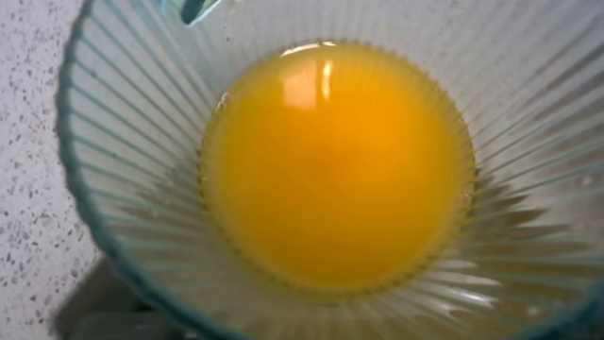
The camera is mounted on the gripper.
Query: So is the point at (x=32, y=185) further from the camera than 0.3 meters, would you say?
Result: No
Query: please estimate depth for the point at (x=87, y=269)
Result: 0.139 meters
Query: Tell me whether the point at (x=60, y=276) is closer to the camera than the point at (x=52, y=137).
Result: Yes
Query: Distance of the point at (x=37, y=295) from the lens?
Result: 0.137 meters
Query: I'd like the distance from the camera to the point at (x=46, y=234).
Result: 0.146 meters
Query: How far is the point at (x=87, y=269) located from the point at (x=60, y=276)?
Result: 0.013 meters
